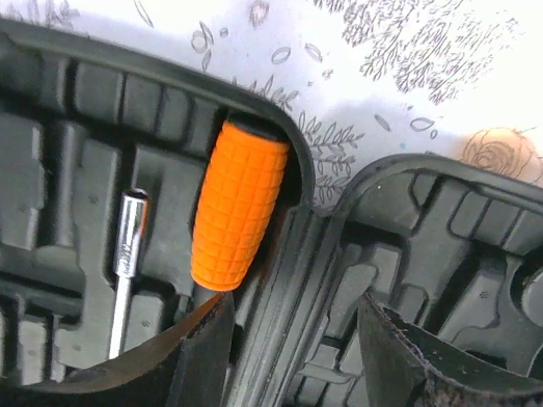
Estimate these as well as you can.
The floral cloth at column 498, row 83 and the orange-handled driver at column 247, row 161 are 10.0 centimetres apart.
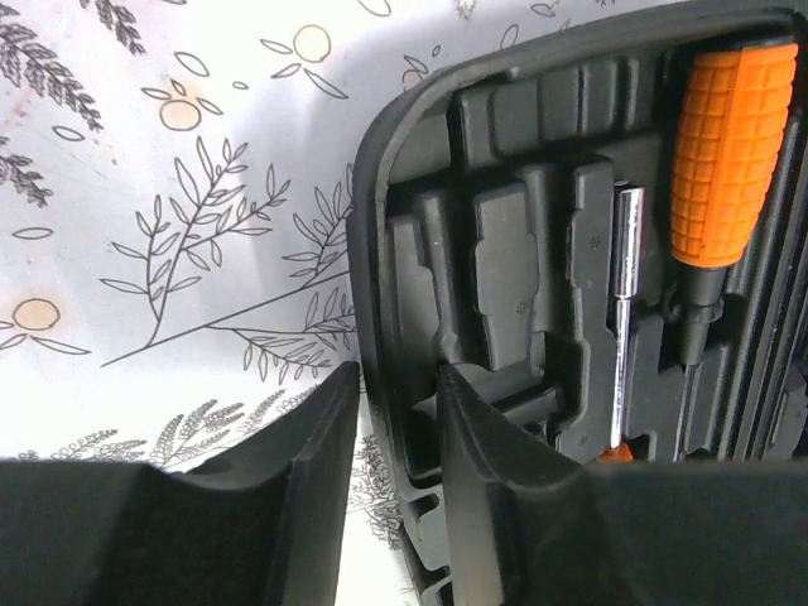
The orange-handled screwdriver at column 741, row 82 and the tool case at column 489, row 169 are 7.0 centimetres apart.
